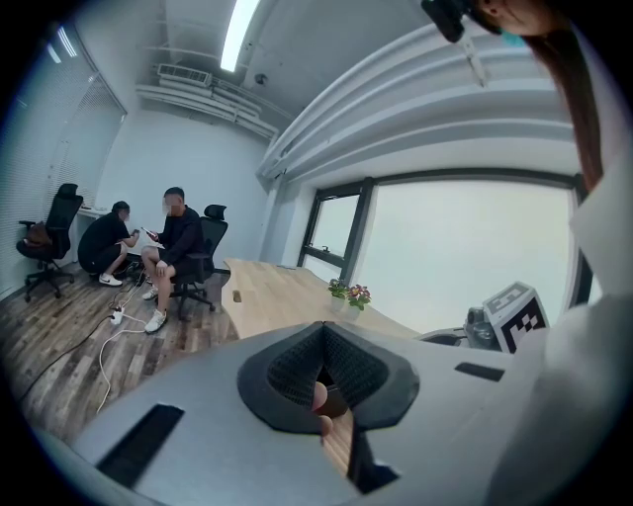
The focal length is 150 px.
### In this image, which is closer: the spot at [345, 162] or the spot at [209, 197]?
the spot at [345, 162]

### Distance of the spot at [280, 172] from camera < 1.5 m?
no

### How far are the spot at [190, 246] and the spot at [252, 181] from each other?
1.77 m

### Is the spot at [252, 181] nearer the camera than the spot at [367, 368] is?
no

